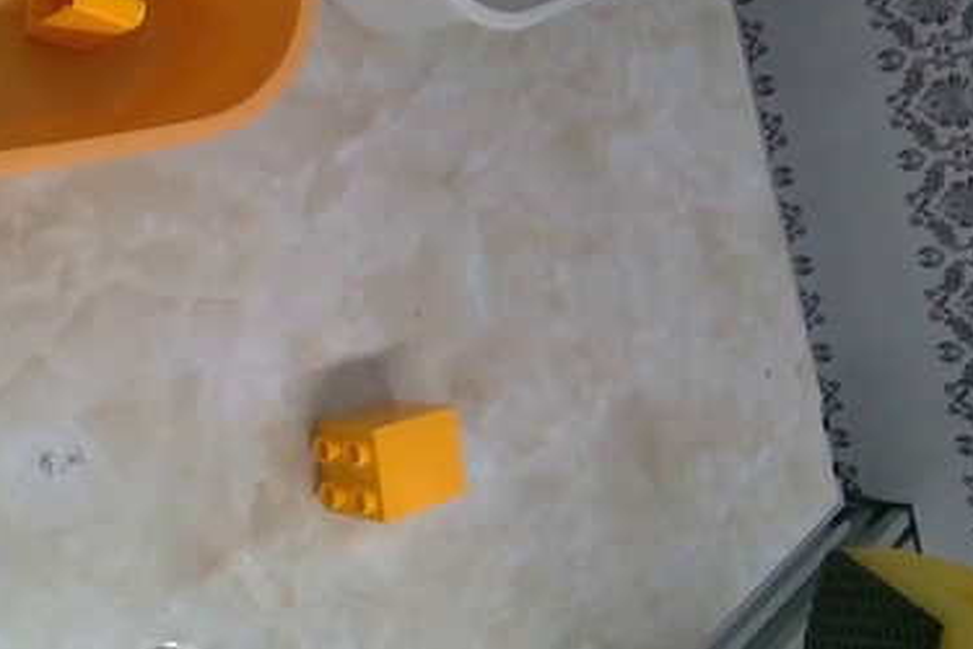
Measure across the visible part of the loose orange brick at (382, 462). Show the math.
Physical size ≈ 5.0 cm
Endpoints: (316, 467), (461, 457)
Size in pixels = √((461 - 316)² + (467 - 457)²) = 145 px
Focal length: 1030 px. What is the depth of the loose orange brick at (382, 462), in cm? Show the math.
Depth = focal length · physical size / size in pixels = 1030 · 5.0 / 145 = 35.5 cm
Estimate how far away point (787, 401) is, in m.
0.564
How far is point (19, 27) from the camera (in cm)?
29.6
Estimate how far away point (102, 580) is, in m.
0.302
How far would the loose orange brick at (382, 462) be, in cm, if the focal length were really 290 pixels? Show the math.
Depth = focal length · physical size / size in pixels = 290 · 5.0 / 145 = 10.0 cm
